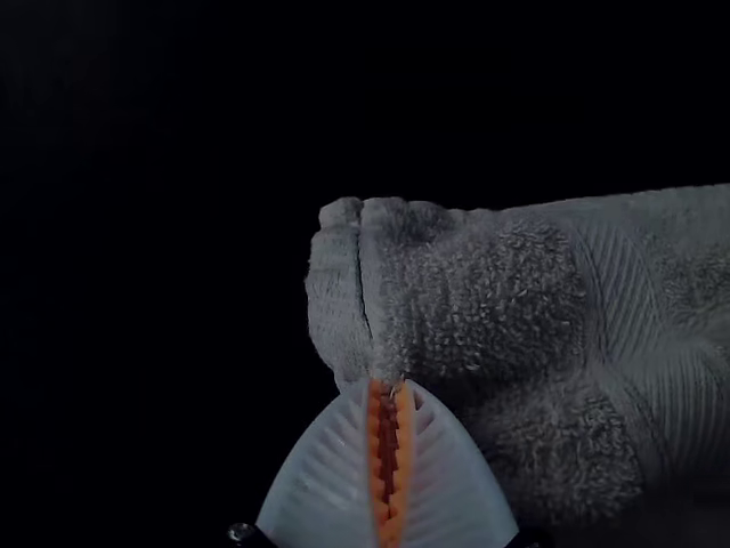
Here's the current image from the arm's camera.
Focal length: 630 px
What depth does the camera see point [32, 96] at? I need it in inches. Roughly is fine. Say it as you would aloud.

Ten inches

Can you tell how far point [95, 96] is from the camera? I need it in inches. Roughly is fine. Say it as you would aloud.

Ten inches

Depth-wise, which is further back, point [41, 127] or point [40, 37]?

Point [40, 37]

Is point [55, 104] nearer than 5 inches to the camera or not? Write 1 for yes and 0 for no.

0

Using depth, how far is point [40, 37] from point [95, 96]? I need it in inches. Roughly is fine. Say it as you would aloud.

Four inches

5 inches: is point [55, 62] farther than that from the camera? Write 1 for yes and 0 for no.

1

Camera distance of point [81, 101]? I need it in inches. Roughly is fine. Say it as you would aloud.

Ten inches

